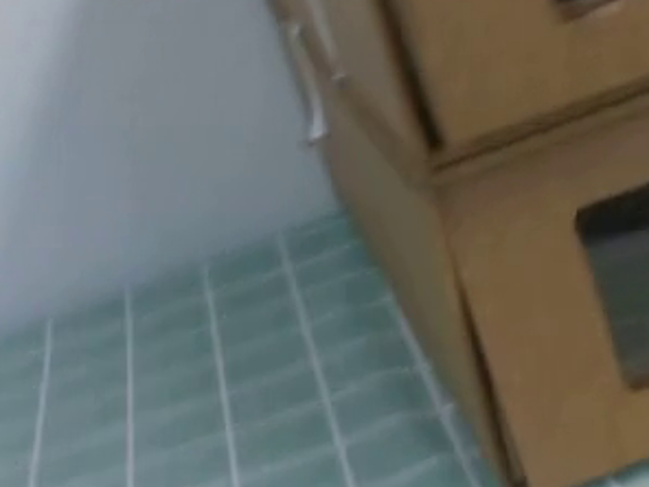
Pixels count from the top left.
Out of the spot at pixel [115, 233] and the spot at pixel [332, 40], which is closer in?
The spot at pixel [332, 40], it seems.
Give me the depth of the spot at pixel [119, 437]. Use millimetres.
I'd say 647 millimeters.
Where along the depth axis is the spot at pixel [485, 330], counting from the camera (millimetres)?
That's 461 millimeters.
